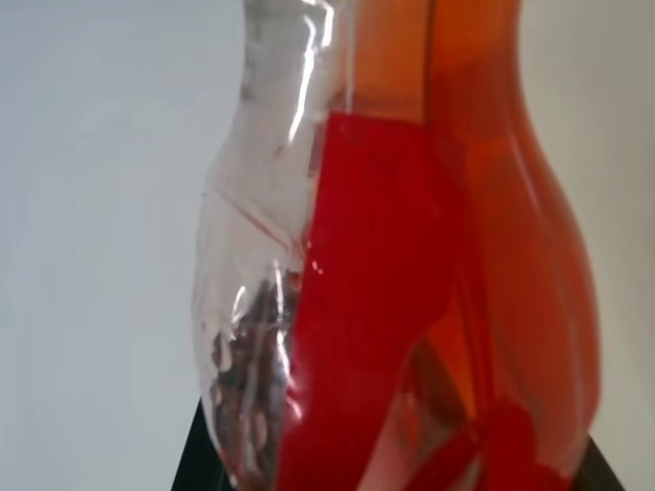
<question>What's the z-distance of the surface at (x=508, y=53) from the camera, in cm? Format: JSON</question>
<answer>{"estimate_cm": 21.3}</answer>
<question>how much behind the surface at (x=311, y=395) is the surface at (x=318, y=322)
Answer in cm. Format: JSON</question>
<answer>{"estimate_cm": 6.0}</answer>
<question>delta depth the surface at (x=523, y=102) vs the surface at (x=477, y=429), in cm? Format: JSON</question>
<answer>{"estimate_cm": 15.2}</answer>
